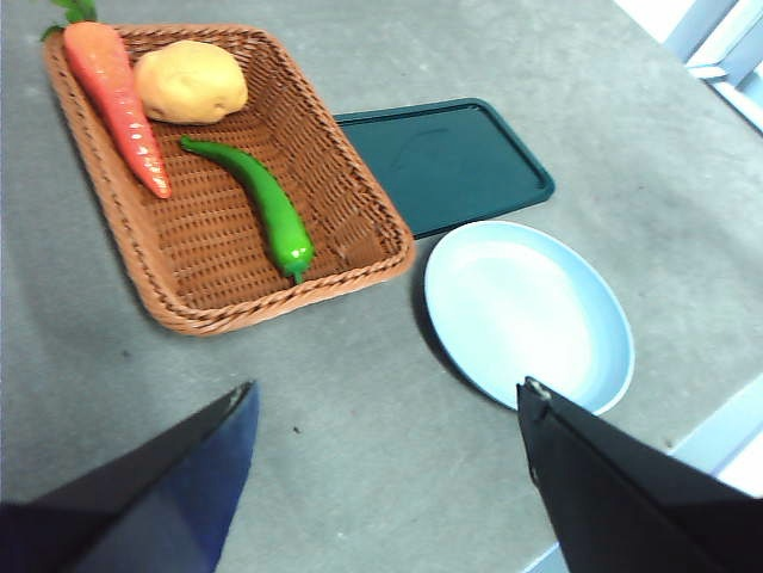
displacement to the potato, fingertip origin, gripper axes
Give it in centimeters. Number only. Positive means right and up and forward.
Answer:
(-16, 7, 34)
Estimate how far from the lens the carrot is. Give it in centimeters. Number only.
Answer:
40
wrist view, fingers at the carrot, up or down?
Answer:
up
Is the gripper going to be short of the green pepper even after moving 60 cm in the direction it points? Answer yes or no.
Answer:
No
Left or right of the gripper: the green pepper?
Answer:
left
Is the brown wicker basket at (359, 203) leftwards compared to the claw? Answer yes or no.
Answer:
Yes
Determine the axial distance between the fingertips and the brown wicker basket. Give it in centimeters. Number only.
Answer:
32
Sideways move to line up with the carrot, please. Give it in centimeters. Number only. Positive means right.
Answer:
-20
